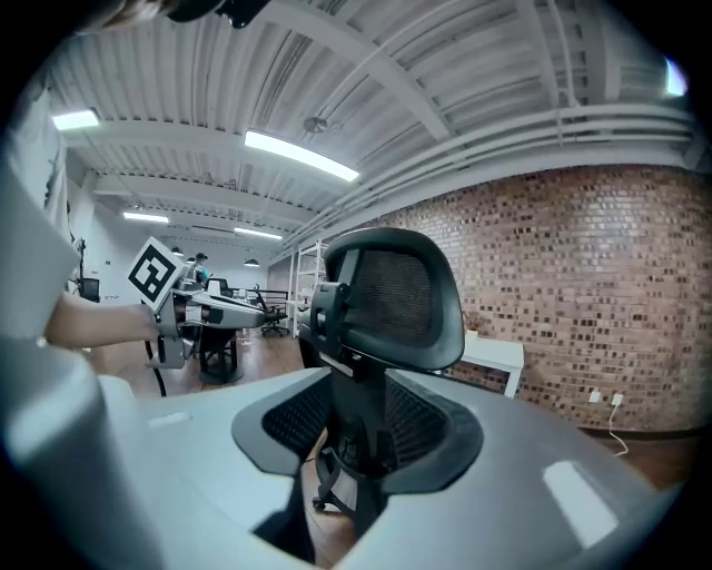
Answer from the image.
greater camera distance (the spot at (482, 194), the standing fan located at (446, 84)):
not in frame
the spot at (264, 187) depth:
9 feet
more distant of the chair located at (401, 295) / the spot at (508, 336):
the spot at (508, 336)
the spot at (297, 180)-the spot at (391, 272) closer to camera:
the spot at (391, 272)
